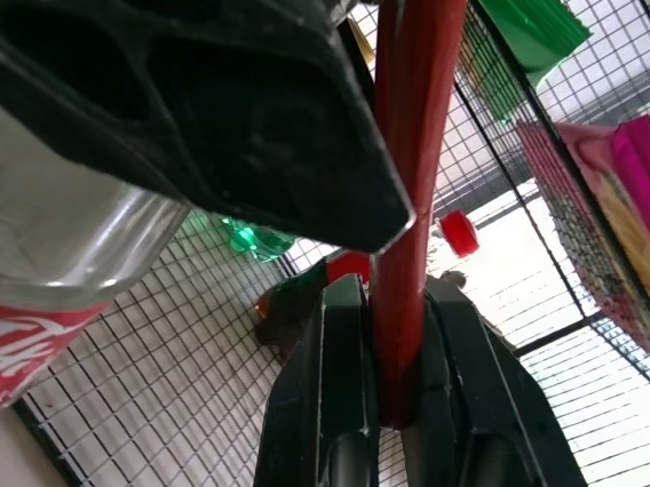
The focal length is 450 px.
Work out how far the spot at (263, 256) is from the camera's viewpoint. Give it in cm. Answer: 39.0 cm.
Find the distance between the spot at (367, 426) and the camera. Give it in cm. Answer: 5.8 cm.
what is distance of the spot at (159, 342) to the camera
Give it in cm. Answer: 23.3 cm.
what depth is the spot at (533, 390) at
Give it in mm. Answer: 63 mm.
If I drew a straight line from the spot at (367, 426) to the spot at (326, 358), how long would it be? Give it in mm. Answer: 13 mm.
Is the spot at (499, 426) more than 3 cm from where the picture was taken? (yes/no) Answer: Yes.
